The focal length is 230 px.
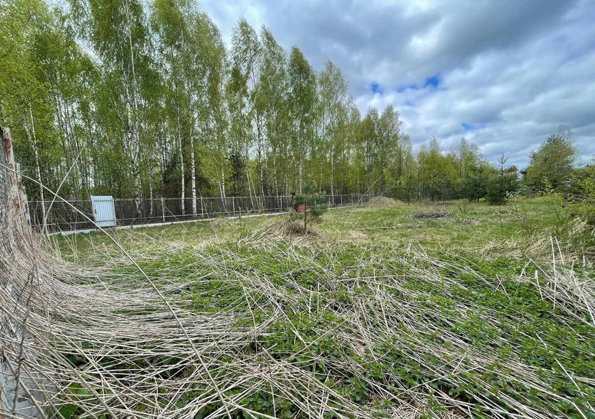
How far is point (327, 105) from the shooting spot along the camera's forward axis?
21.1 m

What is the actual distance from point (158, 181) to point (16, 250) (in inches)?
526

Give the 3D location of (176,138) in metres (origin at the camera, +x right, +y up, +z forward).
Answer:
(-6.79, 3.96, 12.92)

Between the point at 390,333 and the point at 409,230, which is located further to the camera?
the point at 409,230

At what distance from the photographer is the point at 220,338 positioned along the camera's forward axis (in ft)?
5.75

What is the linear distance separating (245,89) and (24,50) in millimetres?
10319

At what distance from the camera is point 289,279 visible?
2852 millimetres

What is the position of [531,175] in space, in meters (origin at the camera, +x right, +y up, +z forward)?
(17.51, 2.52, 17.17)

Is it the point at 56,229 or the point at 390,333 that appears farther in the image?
the point at 56,229

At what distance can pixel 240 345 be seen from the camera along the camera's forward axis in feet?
5.60

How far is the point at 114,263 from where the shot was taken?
3568 mm

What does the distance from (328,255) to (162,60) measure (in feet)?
42.6

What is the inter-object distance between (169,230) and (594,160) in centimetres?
1106

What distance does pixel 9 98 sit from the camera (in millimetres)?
6004

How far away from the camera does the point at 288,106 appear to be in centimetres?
1727

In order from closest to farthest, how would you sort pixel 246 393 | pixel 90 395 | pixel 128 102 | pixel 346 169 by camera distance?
1. pixel 90 395
2. pixel 246 393
3. pixel 128 102
4. pixel 346 169

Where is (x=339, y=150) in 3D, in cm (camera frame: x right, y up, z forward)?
(419, 586, 2288)

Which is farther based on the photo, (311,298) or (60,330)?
(311,298)

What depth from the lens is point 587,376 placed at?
4.53 ft

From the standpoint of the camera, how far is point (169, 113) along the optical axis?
451 inches

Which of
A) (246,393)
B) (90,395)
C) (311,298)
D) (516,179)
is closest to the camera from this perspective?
(90,395)

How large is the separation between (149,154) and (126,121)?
1.78m

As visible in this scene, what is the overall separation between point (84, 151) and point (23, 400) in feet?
41.5
